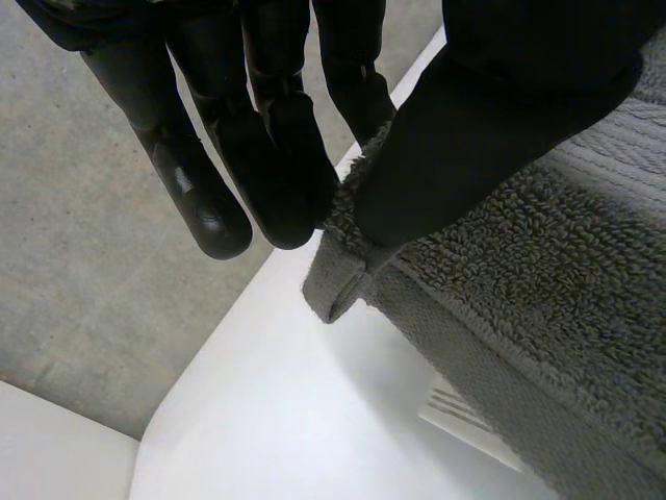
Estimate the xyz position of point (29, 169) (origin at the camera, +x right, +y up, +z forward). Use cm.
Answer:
(-36.0, 10.0, 47.9)

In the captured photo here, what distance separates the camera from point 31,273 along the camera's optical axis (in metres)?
0.510

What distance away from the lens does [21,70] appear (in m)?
0.452

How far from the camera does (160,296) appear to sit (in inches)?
22.98

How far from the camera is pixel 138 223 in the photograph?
0.539m

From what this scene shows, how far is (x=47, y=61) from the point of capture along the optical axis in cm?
45.8

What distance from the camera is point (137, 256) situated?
1.805 ft

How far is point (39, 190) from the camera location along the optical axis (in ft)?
1.601

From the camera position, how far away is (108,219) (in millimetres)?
524

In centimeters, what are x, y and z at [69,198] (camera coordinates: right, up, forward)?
(-32.7, 6.8, 50.1)

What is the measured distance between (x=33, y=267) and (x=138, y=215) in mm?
140

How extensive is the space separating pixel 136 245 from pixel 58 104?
18.7cm

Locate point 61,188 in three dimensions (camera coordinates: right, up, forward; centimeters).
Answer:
(-33.3, 8.0, 49.6)

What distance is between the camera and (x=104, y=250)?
1.747 ft
